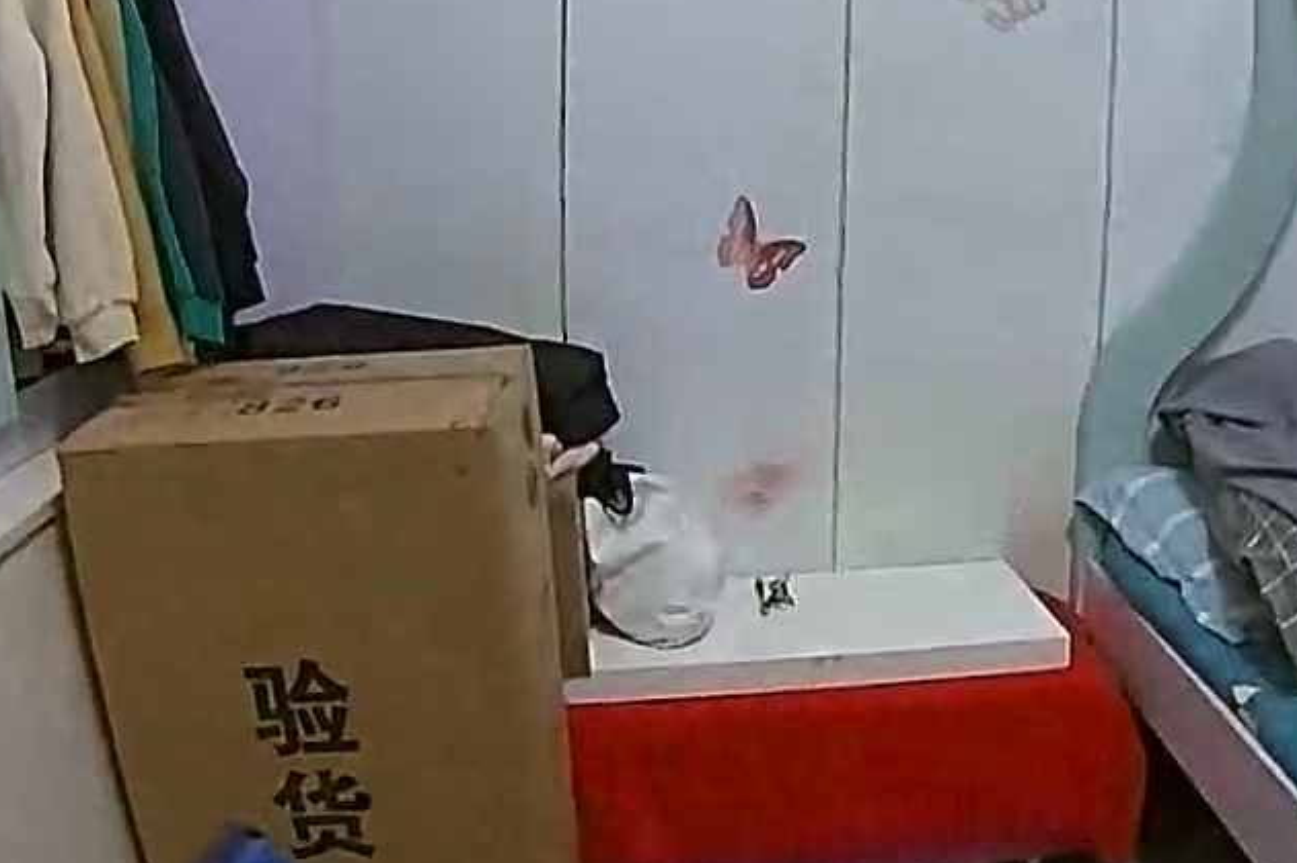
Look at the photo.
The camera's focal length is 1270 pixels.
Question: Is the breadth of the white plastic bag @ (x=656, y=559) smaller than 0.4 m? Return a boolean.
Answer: true

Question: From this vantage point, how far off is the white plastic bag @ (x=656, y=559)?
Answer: The distance from the camera to the white plastic bag @ (x=656, y=559) is 1.67 m.

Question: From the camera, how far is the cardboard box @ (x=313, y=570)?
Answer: From the lens, the cardboard box @ (x=313, y=570) is about 1.11 m away.

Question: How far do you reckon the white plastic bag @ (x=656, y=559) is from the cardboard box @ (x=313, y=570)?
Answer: The vector from the white plastic bag @ (x=656, y=559) to the cardboard box @ (x=313, y=570) has a length of 0.62 m.

